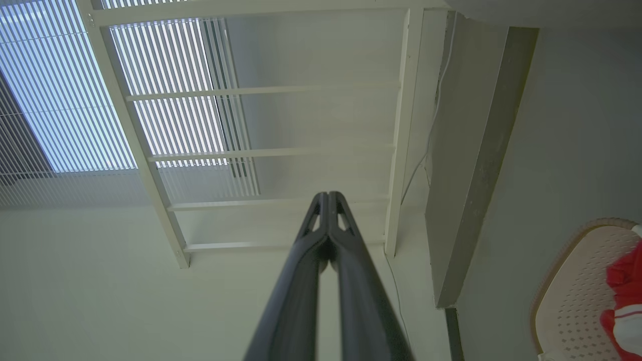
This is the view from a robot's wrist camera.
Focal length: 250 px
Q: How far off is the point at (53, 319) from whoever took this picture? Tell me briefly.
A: The point at (53, 319) is at a depth of 90 cm.
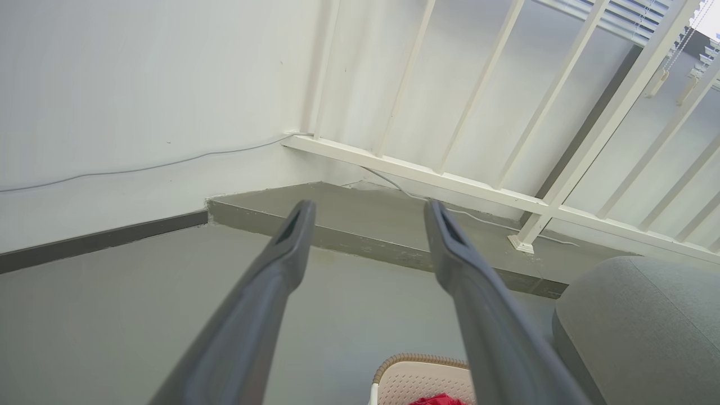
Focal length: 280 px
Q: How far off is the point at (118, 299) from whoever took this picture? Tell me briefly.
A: The point at (118, 299) is at a depth of 50 cm.
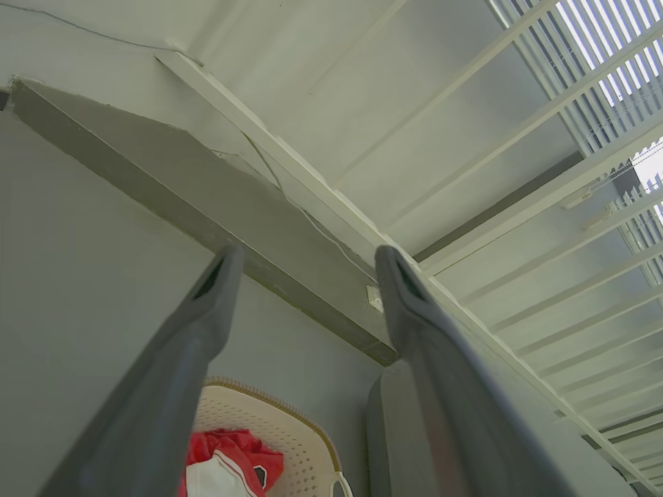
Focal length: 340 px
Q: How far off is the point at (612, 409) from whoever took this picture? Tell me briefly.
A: The point at (612, 409) is at a depth of 146 cm.
